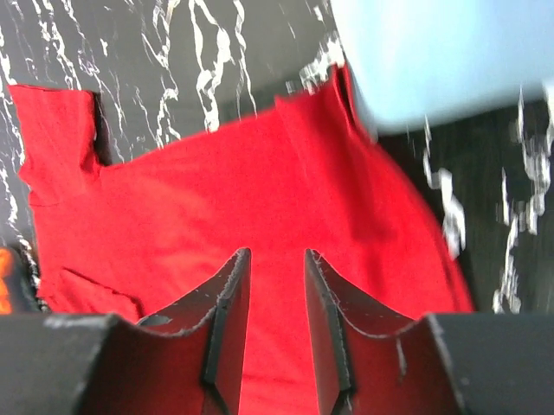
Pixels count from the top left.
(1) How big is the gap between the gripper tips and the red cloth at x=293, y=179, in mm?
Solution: Distance from the claw tips to the red cloth is estimated at 128 millimeters.
